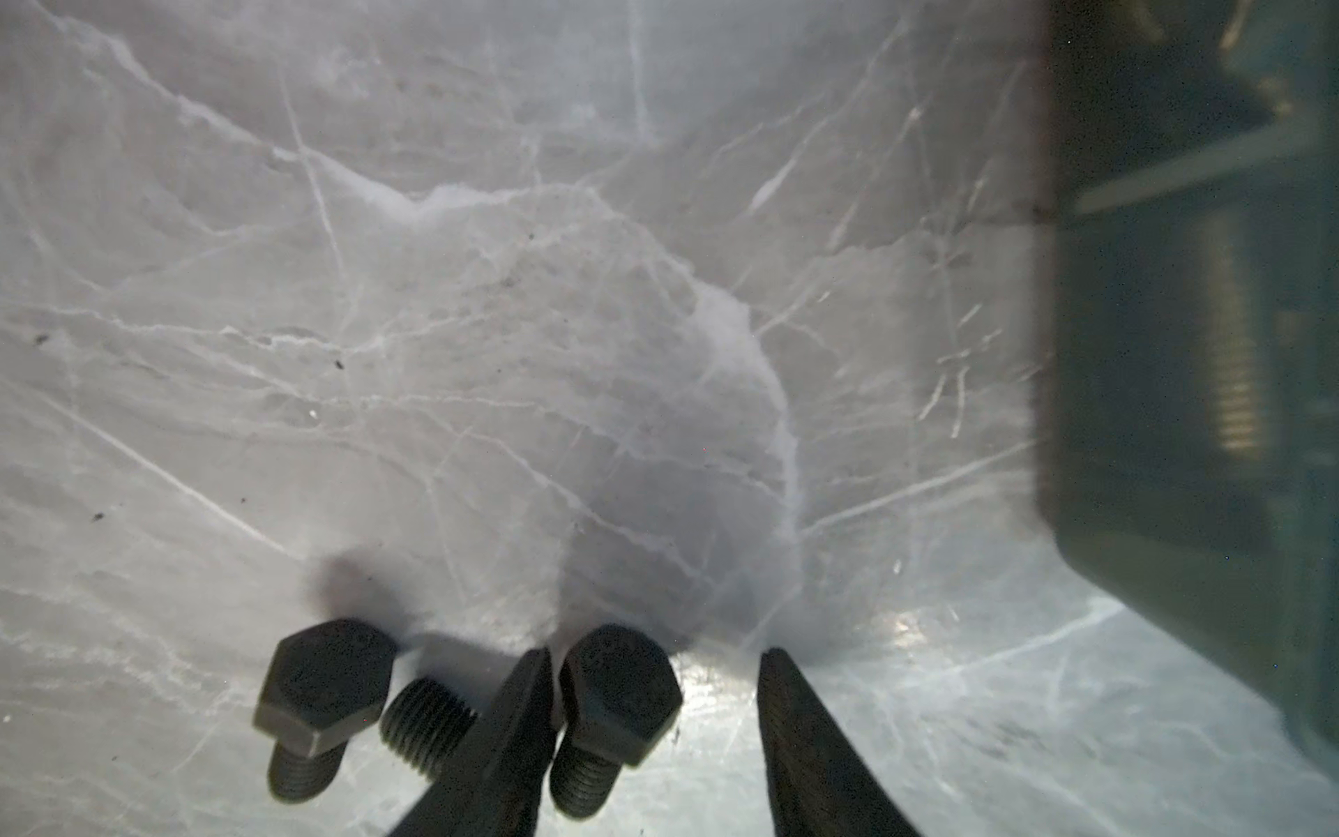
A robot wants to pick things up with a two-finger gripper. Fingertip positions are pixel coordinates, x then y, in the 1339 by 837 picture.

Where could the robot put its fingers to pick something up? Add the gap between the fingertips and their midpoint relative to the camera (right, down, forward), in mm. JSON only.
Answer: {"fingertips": [[351, 744], [414, 610]], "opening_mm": 35, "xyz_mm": [-60, 56, 103]}

